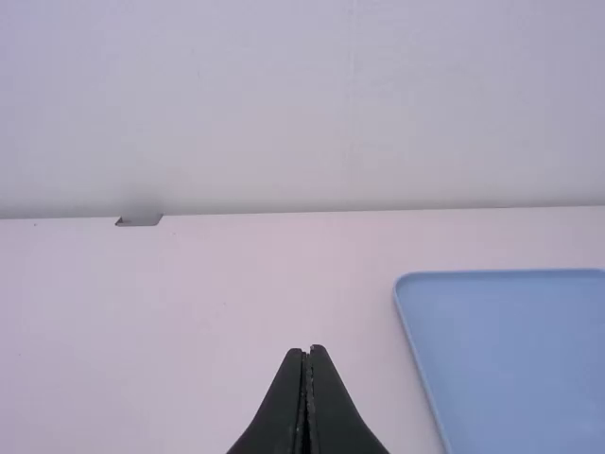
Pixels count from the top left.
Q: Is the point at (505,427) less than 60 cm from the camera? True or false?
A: True.
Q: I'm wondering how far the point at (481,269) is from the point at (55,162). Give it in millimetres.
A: Straight line: 621 mm.
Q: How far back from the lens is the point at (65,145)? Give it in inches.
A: The point at (65,145) sits about 21.4 in away.
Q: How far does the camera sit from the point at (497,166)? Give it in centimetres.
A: Depth: 57.0 cm.
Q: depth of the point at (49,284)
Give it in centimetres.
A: Looks like 43.0 cm.
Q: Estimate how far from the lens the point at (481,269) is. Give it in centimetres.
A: About 45.0 cm from the camera.
